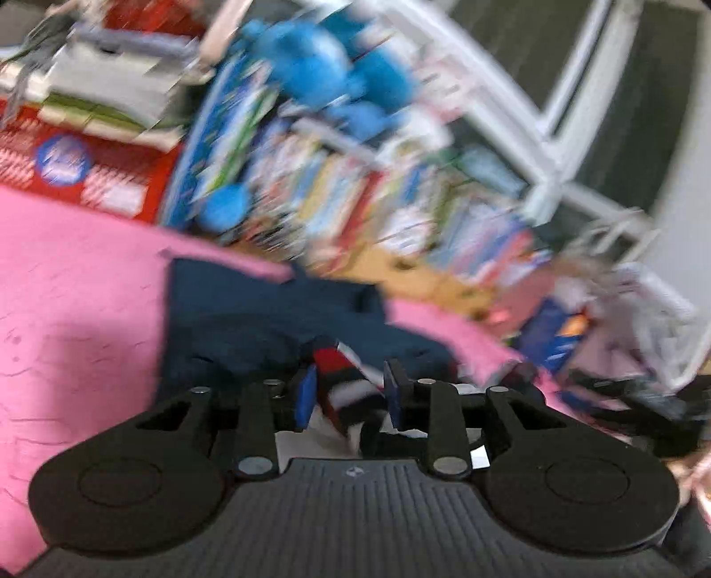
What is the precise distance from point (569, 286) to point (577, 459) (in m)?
0.777

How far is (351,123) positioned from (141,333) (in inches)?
19.67

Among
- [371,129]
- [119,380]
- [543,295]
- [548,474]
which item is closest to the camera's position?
[548,474]

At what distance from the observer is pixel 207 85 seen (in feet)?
1.277

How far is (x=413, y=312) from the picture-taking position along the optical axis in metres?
0.685

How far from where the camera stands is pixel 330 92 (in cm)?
50.0

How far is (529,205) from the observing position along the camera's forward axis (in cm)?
104.5

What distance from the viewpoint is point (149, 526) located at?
1.41 inches

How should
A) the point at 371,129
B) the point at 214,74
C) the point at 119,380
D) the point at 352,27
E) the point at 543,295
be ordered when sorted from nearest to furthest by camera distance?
the point at 119,380, the point at 214,74, the point at 352,27, the point at 371,129, the point at 543,295

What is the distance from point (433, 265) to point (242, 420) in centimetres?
76.4

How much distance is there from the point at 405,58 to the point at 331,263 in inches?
20.65

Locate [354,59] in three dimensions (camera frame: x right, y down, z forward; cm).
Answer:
(0.1, -41.4, 49.9)

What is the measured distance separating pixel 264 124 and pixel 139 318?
37.2cm

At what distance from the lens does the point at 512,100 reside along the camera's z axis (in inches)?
30.72

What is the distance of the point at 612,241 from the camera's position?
0.743 meters

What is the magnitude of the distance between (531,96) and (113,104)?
3.564ft

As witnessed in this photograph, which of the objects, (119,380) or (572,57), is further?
(572,57)

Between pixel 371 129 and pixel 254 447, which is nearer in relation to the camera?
pixel 254 447

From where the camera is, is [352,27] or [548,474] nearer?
[548,474]

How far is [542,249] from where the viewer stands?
0.860 metres

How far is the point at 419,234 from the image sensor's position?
2.332ft

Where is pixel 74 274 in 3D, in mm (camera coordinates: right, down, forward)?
(-271, -12, 236)

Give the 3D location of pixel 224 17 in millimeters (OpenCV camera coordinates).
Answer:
(-196, -407, 343)
